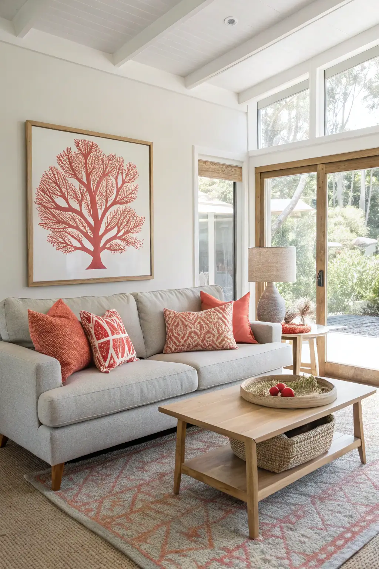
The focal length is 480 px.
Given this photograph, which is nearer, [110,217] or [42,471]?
[42,471]

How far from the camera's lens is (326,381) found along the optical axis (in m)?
2.53

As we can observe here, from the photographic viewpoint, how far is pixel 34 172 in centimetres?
346

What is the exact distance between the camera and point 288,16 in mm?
3596

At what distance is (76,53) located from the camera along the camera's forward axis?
12.1ft

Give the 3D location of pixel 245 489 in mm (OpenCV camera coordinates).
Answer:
(236, 864, 2004)

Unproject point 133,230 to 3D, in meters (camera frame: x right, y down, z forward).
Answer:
(-0.48, -0.46, 4.08)

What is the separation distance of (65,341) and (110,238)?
142cm

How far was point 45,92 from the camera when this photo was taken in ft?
11.6

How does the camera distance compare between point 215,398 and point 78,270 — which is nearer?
point 215,398

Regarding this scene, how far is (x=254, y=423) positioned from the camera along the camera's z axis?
2.03 metres

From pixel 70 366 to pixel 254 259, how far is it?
2.10 meters

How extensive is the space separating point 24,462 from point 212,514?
1174 millimetres

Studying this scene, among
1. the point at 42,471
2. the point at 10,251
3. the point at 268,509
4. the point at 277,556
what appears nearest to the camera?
the point at 277,556

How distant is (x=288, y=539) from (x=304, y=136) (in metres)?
3.80

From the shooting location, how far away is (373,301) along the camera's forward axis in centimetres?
418

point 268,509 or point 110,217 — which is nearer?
point 268,509

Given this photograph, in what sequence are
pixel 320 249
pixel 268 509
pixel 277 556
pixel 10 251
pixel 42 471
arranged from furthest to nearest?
pixel 320 249 > pixel 10 251 > pixel 42 471 > pixel 268 509 > pixel 277 556

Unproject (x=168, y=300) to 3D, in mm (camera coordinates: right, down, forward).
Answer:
(-160, 125, 3707)

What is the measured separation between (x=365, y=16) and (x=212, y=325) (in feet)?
8.98

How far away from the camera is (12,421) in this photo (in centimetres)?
263

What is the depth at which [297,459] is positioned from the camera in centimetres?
219

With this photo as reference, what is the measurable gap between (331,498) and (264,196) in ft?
11.6
